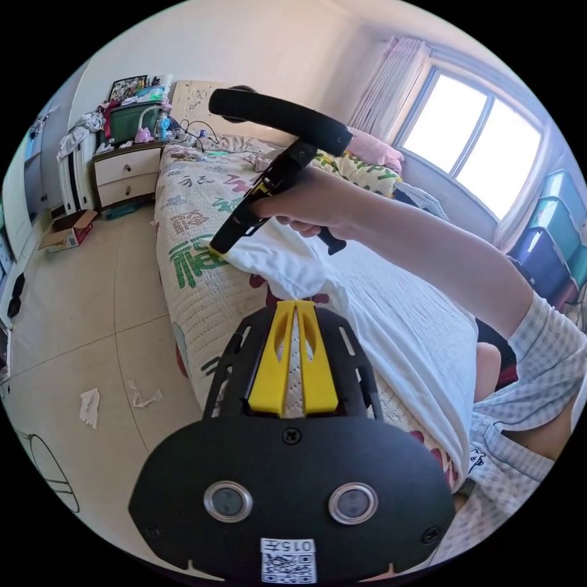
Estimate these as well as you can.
(1) Give the depth of the point at <165, 234> relative to the camera. Answer in millimeters. Leave out the unit.
Solution: 260
(2) Order the point at <190, 328> and the point at <396, 353> by distance to the camera: which is closest?
Solution: point at <190, 328>
(3) Along the viewing direction, how far away is the point at <245, 210> (millimeters)? Leave out the unit.
Solution: 168
(4) Judging from the image, how far is the point at <396, 353> from the point at <190, 328> (millimeters)? Leave out the unit.
Solution: 255
(5) The point at <389, 152> or the point at <180, 260>: which one is farther away from the camera?
Solution: point at <389, 152>
(6) camera to the point at <291, 174> distance pls
Answer in millimeters. Leave out the unit.
Solution: 145
(7) How far would I have to move to get from the point at <165, 234> to the point at <245, 210> in a straight line (millimeters)? Leave out the unit.
Solution: 203
